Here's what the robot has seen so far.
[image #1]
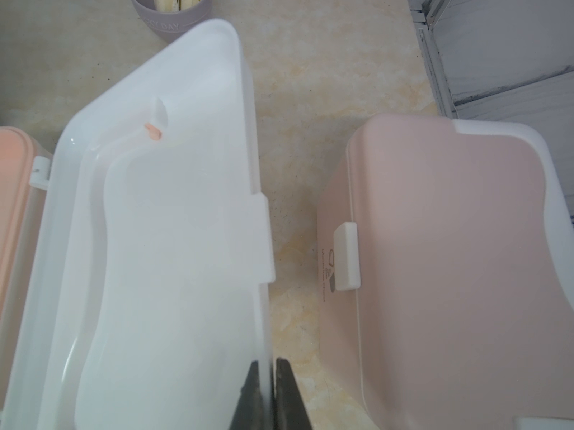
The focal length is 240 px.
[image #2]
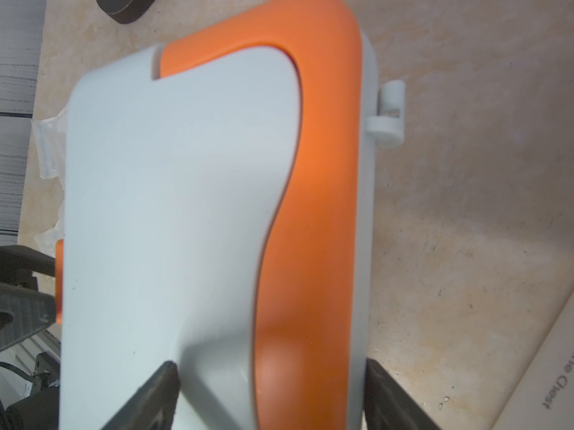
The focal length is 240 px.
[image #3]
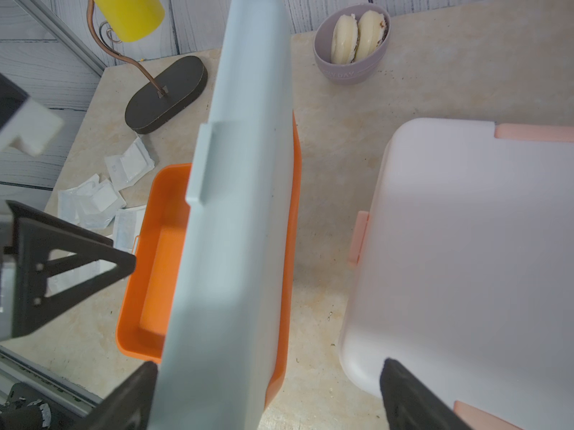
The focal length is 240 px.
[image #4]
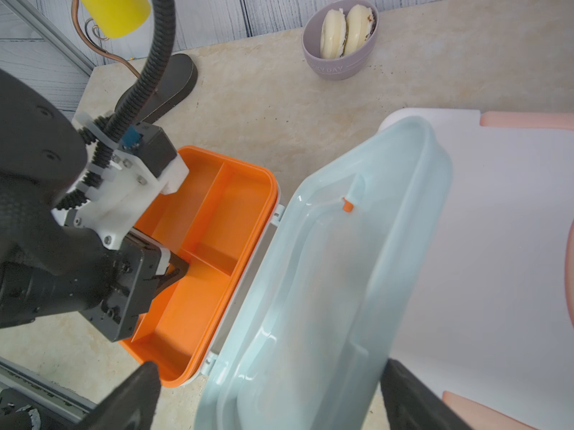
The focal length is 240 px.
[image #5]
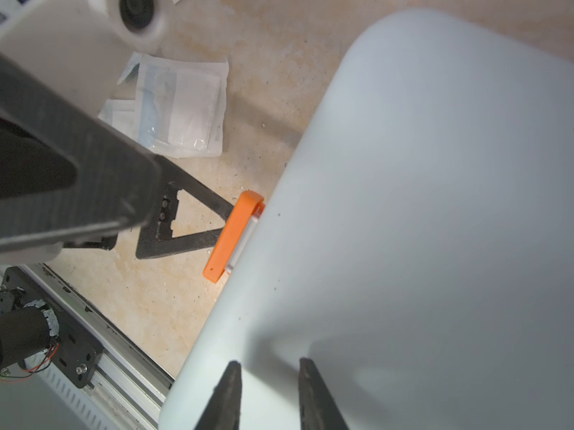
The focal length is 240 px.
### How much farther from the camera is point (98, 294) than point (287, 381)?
8.6 inches behind.

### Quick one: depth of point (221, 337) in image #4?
It's roughly 9.5 inches from the lens.

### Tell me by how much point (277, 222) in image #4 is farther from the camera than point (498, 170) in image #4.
Roughly 2.5 inches.

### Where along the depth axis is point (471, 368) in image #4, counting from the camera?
I'd estimate 5.7 inches.

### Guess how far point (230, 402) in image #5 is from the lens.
Somewhere near 2.7 inches.

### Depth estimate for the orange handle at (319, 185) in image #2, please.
The camera is 2.7 inches from the orange handle at (319, 185) in image #2.

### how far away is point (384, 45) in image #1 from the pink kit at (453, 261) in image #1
Roughly 16.3 inches in a straight line.

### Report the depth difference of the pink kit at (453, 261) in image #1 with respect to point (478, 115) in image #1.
Around -9.8 inches, I think.

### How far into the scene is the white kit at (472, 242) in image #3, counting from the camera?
I'd estimate 6.7 inches.

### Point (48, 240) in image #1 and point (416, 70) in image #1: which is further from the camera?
I think point (416, 70) in image #1.

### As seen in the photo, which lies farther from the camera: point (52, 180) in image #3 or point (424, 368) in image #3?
It's point (52, 180) in image #3.

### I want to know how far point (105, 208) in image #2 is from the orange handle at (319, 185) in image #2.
Looks like 3.9 inches.

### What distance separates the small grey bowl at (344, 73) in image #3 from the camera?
The depth is 15.3 inches.

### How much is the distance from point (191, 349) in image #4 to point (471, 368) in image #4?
It comes to 9.2 inches.

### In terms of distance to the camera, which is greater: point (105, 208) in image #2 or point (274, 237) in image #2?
Point (105, 208) in image #2, it's more distant.

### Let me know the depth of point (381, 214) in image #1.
Depth: 6.4 inches.

